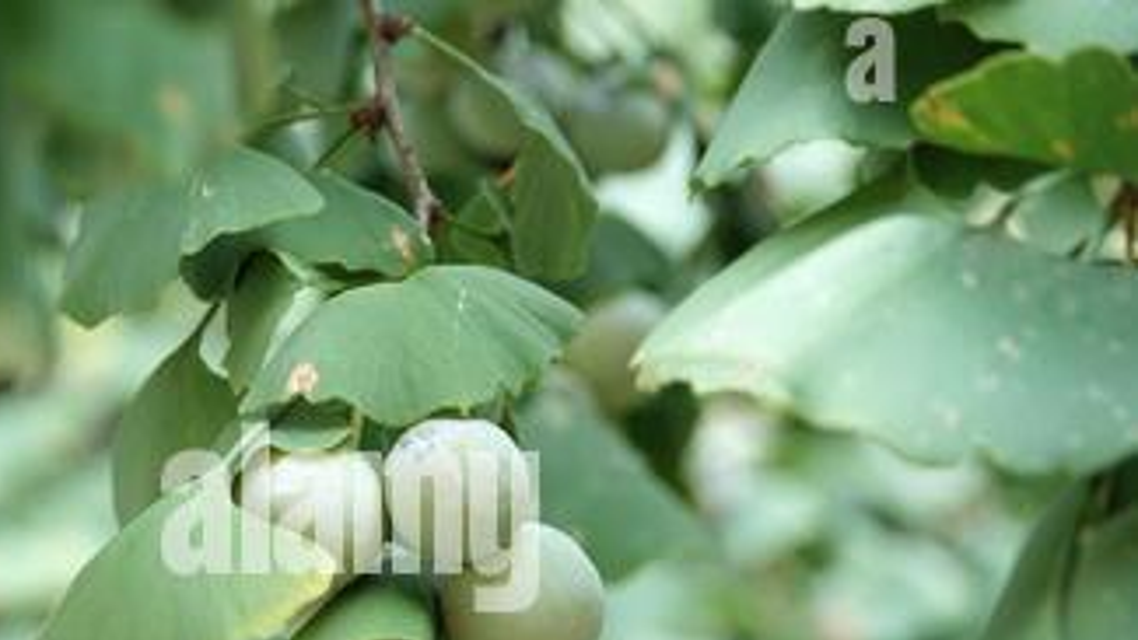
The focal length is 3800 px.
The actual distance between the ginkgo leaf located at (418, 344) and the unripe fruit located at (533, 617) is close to 4.6 centimetres.
